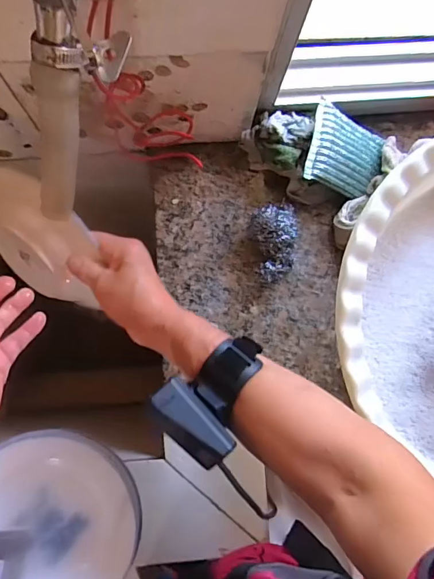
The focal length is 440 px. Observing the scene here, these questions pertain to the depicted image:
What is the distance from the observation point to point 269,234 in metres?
0.470

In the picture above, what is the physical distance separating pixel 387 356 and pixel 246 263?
7.03 inches

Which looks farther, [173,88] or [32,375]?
[32,375]

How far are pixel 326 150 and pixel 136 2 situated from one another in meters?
0.243

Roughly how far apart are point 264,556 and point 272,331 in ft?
0.731

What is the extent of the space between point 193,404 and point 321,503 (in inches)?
4.38

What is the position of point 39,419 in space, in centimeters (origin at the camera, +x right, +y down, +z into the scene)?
(-40.0, 29.2, 98.3)

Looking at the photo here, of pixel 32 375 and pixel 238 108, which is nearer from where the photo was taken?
pixel 238 108

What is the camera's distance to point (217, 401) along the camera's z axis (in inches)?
12.99

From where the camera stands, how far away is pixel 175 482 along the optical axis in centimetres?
46.0

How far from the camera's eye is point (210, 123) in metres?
0.476

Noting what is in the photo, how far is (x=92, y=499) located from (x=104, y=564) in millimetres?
58

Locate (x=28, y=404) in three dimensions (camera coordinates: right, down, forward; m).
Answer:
(-0.416, 0.254, 0.963)

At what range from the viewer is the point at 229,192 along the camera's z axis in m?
0.512

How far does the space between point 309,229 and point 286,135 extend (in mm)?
109

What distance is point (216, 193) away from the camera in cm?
51.0

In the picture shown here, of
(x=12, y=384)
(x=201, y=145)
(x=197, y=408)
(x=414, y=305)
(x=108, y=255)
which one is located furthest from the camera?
(x=12, y=384)

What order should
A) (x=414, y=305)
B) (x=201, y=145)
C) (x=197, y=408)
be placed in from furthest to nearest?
(x=201, y=145), (x=414, y=305), (x=197, y=408)

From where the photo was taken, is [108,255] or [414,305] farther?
[414,305]

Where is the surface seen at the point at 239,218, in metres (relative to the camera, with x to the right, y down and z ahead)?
(0.026, -0.082, 0.506)

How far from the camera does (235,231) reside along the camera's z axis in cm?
50.4

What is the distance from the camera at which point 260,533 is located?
464 millimetres

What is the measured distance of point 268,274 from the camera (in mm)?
472
